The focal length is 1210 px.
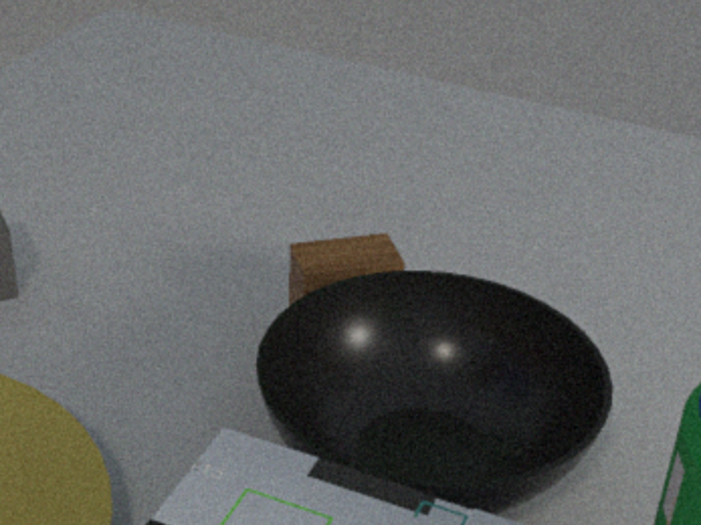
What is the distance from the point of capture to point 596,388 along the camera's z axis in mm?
516

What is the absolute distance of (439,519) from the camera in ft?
1.32

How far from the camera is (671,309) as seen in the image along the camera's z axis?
2.127 ft

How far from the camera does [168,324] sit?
616 millimetres

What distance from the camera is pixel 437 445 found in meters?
0.54
